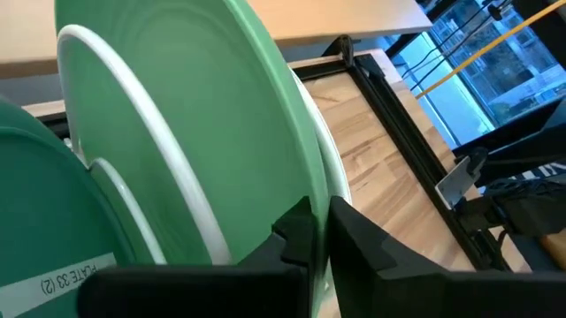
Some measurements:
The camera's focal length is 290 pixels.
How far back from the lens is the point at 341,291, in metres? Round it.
Around 0.08 m

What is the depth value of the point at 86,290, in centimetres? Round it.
Around 4 cm

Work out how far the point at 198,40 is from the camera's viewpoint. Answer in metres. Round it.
Around 0.12 m

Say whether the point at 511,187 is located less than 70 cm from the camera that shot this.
Yes

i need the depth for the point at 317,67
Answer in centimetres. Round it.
Around 52 cm

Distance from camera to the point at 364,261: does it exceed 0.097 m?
No

